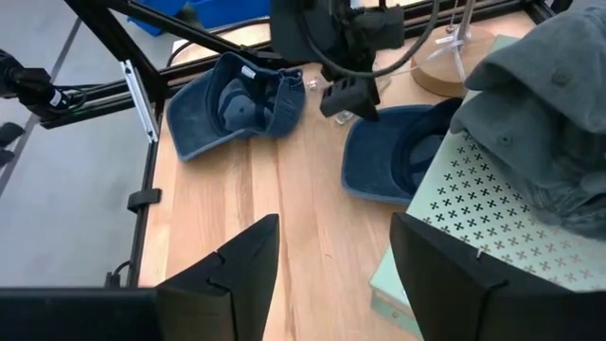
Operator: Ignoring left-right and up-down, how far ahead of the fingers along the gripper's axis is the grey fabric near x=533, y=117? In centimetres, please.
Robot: 11.6
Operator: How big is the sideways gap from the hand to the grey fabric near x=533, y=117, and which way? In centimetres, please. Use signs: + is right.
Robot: +14.9
